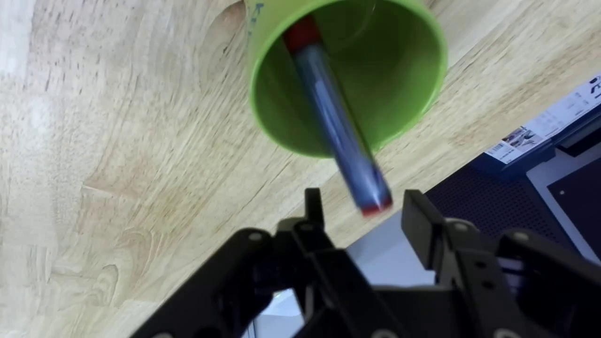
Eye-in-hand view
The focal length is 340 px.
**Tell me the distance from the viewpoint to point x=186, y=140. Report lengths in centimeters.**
28.6 cm

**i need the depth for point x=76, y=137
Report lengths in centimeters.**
26.8 cm

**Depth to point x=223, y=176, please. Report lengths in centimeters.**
32.9 cm

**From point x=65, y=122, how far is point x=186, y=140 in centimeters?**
8.6 cm

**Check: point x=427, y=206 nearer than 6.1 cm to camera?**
No

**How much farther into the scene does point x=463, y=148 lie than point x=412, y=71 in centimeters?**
17.7 cm

